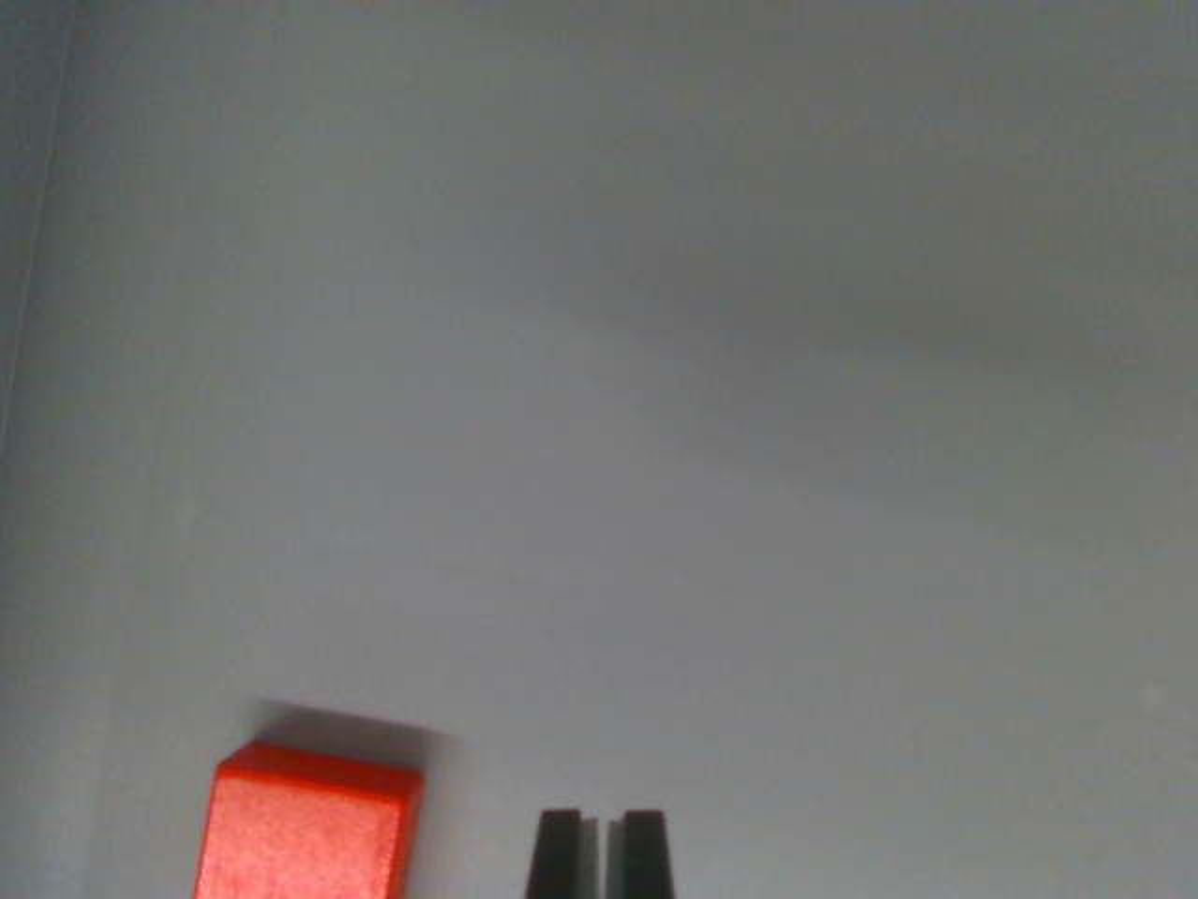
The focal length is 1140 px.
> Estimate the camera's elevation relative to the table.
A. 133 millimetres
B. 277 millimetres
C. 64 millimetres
B.
